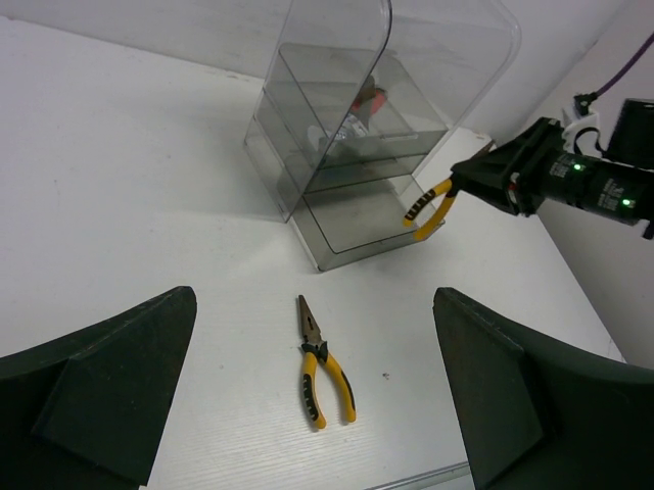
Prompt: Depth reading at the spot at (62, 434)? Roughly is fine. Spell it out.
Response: seventy-seven millimetres

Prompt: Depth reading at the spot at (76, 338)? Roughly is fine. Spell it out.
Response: ninety-four millimetres

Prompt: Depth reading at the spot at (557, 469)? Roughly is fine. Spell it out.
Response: seventy-three millimetres

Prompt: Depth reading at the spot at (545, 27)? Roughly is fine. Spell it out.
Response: seven hundred eighty-three millimetres

